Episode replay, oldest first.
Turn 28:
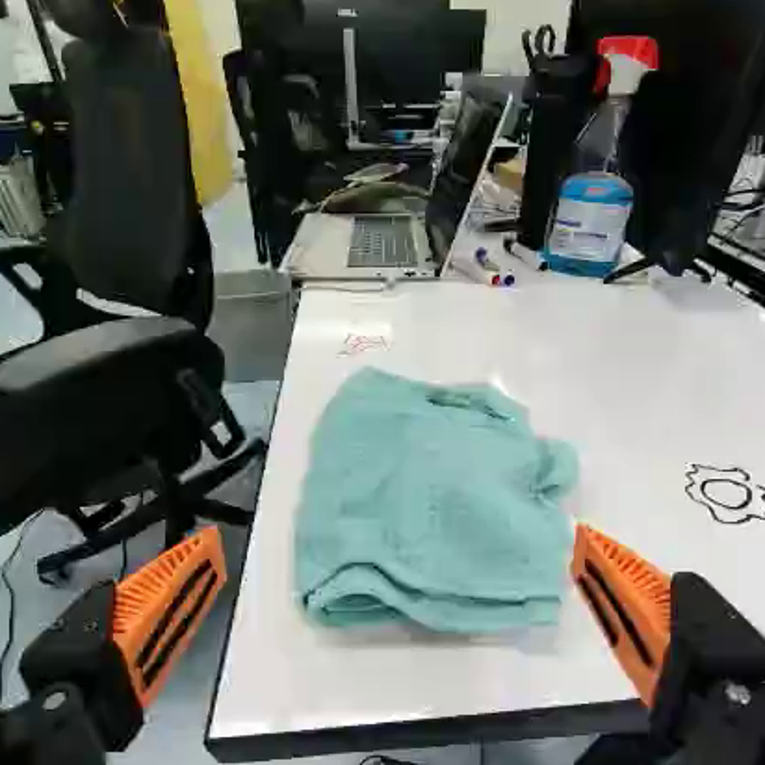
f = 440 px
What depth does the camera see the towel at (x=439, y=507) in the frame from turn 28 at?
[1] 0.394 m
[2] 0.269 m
2
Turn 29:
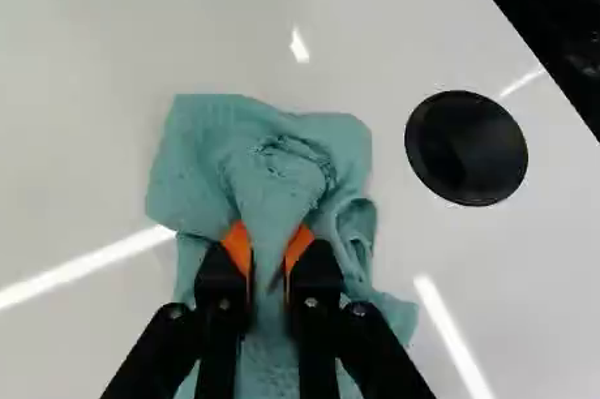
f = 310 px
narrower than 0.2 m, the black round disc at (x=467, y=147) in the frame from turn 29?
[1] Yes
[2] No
1
